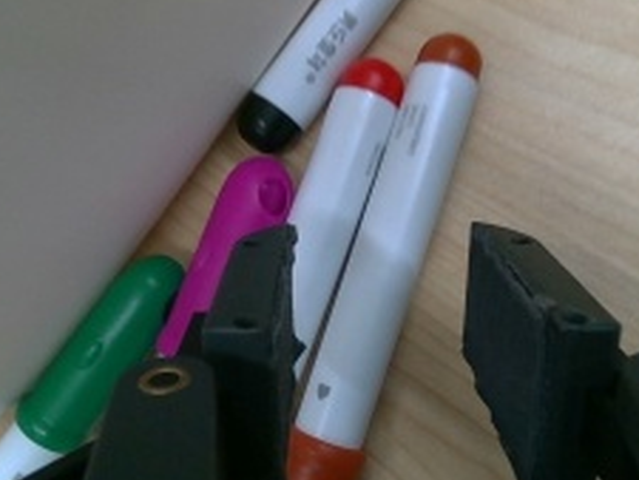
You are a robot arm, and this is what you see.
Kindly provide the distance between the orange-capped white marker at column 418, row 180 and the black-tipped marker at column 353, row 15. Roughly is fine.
~4 centimetres.

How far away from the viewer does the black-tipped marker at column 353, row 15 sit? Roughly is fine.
~13 centimetres.

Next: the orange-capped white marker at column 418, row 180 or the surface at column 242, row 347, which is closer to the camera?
The surface at column 242, row 347.

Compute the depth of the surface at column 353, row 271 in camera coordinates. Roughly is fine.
~13 centimetres.

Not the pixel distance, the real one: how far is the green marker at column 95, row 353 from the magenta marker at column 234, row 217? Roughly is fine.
~4 centimetres.

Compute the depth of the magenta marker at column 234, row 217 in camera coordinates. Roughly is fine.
~13 centimetres.

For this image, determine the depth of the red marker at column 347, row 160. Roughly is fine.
~13 centimetres.

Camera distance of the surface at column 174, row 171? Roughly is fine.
~13 centimetres.

